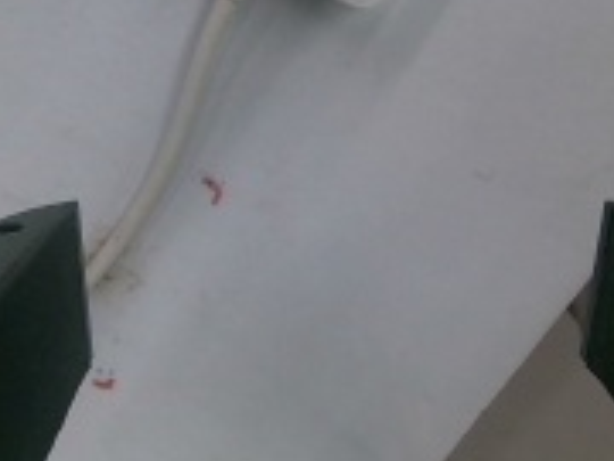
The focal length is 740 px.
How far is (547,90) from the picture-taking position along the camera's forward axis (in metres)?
0.273

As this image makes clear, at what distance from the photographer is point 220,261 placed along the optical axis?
0.290 metres

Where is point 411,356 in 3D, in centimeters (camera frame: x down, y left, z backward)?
(5.2, -4.2, -30.6)

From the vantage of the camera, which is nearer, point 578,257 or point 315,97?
point 315,97

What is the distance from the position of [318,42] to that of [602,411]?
102.5 cm

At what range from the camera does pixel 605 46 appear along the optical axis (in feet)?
0.882

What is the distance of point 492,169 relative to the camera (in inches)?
11.09

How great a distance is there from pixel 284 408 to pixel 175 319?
6.0cm

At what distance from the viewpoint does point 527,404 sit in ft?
3.669

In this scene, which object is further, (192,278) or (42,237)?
(192,278)

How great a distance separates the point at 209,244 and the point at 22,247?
197 millimetres

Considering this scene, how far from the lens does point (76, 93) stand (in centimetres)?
26.7

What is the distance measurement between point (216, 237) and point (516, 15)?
0.445ft

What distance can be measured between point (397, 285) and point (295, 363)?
0.053 m

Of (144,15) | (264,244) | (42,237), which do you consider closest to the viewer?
(42,237)

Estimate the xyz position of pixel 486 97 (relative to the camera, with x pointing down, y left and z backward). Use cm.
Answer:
(-4.8, -6.5, -27.3)

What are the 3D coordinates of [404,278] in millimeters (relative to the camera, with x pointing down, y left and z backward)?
(19, -38, -295)

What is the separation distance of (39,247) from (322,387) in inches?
9.04

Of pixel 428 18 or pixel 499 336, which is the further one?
pixel 499 336

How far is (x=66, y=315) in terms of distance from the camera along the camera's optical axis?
0.352 ft

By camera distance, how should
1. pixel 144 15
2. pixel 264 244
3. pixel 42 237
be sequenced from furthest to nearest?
pixel 264 244
pixel 144 15
pixel 42 237

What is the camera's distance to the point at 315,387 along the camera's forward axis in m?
0.309

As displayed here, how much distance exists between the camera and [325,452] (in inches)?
12.57
